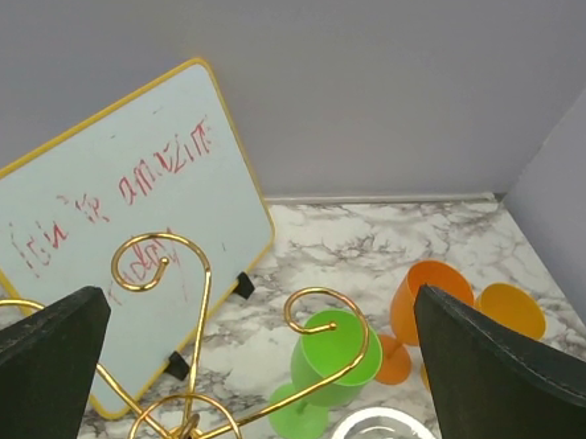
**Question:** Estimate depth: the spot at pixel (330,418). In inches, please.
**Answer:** 24.5 in

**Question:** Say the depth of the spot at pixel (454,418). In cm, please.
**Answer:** 11.7 cm

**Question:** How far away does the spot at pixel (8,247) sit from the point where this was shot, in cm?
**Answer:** 44.7 cm

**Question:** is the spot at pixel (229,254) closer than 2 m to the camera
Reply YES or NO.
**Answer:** YES

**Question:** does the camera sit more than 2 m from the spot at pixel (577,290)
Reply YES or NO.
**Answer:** NO

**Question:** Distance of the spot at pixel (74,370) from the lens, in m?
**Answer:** 0.124 m

